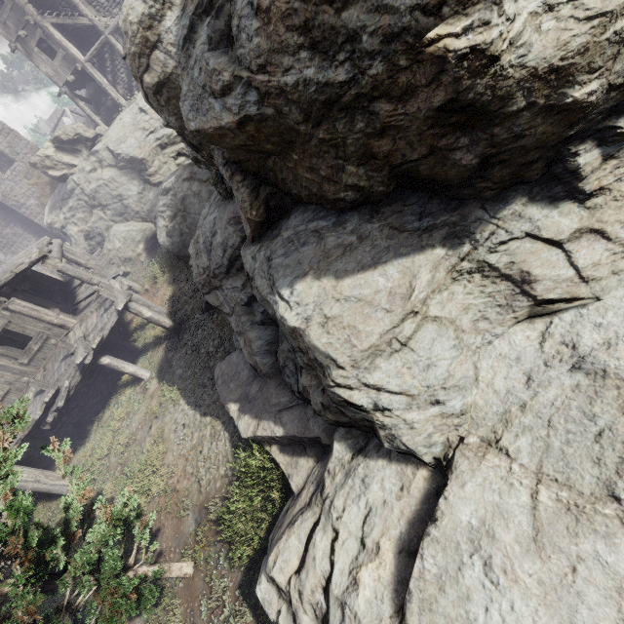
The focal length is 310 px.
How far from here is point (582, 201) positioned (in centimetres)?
354

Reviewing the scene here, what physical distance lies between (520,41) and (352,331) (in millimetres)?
3105

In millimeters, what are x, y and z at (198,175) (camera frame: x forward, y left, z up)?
(12758, 4645, 5601)

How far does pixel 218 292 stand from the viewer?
27.4 ft

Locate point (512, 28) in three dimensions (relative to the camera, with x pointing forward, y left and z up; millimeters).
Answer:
(2512, -1613, 2280)

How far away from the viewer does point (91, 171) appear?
774 inches

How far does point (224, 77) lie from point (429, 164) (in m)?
2.55

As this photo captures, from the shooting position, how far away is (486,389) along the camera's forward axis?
3.79m

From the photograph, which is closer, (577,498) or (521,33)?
(521,33)

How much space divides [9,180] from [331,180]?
126 ft

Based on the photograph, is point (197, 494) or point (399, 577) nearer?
point (399, 577)

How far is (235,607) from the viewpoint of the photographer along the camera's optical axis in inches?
237

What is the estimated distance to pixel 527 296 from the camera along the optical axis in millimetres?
3762

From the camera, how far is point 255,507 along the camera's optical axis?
650cm

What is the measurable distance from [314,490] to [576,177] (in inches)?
217

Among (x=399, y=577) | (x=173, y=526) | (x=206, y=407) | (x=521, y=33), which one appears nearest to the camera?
(x=521, y=33)

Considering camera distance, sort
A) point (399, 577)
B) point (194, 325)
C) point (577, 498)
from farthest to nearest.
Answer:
point (194, 325) → point (399, 577) → point (577, 498)

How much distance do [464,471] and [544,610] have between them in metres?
1.15

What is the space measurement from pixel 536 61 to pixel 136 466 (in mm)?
12894

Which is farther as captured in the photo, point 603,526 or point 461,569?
point 461,569

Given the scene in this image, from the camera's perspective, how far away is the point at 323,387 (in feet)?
16.0

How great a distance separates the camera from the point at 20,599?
13.8 feet

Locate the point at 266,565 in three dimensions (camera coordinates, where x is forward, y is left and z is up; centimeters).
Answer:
(472, 69, -383)
